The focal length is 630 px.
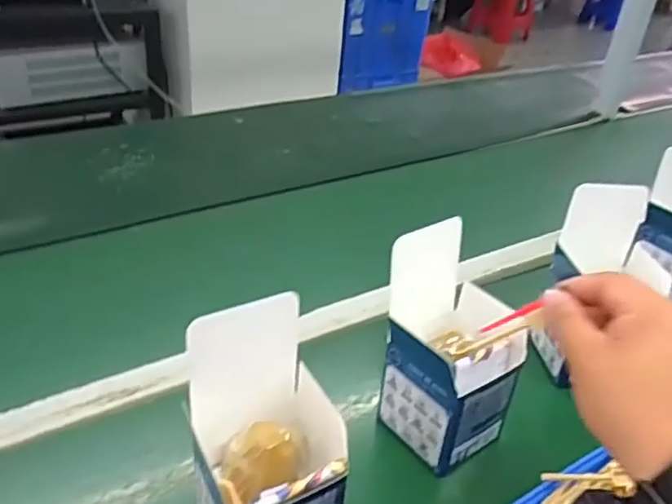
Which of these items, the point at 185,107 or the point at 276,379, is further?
the point at 185,107

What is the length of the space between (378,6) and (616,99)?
4.506 ft

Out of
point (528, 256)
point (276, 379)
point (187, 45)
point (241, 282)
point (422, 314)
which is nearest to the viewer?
point (276, 379)

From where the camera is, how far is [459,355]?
0.502 metres

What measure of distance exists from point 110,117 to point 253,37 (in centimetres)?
82.6

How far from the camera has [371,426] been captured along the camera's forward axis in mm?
579

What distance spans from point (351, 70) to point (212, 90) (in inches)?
22.84

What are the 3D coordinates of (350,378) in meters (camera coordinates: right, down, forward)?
(0.017, 0.155, 0.768)

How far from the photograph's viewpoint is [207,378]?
1.379 feet

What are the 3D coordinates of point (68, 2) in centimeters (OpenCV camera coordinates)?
(-83.0, -77.4, 195.1)

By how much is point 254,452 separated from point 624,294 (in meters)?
0.256

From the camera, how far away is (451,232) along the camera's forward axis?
0.534 metres

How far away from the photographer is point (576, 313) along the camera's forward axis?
1.316 ft

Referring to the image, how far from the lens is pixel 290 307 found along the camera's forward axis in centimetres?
42.8

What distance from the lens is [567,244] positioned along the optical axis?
2.017 ft

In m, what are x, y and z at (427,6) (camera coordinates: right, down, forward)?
(0.362, -0.970, 2.485)

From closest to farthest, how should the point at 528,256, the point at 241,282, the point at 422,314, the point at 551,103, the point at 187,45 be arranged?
1. the point at 422,314
2. the point at 528,256
3. the point at 241,282
4. the point at 551,103
5. the point at 187,45

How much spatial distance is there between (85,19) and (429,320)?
1.925 metres

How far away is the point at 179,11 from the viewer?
2.117 metres

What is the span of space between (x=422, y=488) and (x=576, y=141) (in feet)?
3.065

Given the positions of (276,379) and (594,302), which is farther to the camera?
(276,379)

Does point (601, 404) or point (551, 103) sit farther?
point (551, 103)

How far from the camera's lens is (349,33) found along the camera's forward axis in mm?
2407
